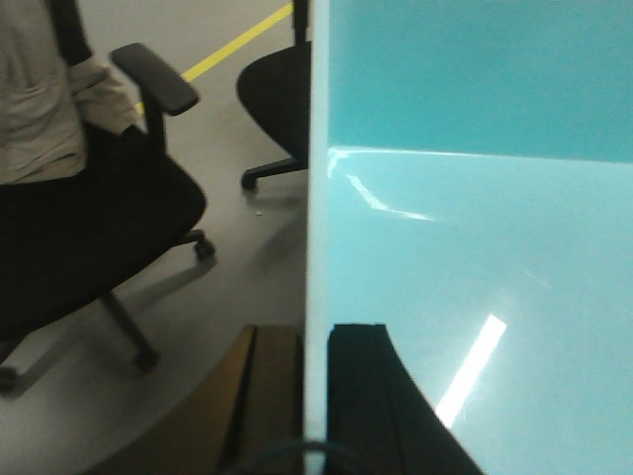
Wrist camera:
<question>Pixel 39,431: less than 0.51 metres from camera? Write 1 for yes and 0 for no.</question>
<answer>0</answer>
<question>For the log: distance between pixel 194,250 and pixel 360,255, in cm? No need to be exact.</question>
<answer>125 centimetres</answer>
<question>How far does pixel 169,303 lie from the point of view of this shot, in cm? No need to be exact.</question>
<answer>132 centimetres</answer>
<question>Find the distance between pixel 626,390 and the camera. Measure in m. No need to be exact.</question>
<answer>0.20 metres</answer>
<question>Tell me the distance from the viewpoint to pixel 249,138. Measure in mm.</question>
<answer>1756 millimetres</answer>
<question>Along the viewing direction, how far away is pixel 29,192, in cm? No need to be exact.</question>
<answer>95 centimetres</answer>
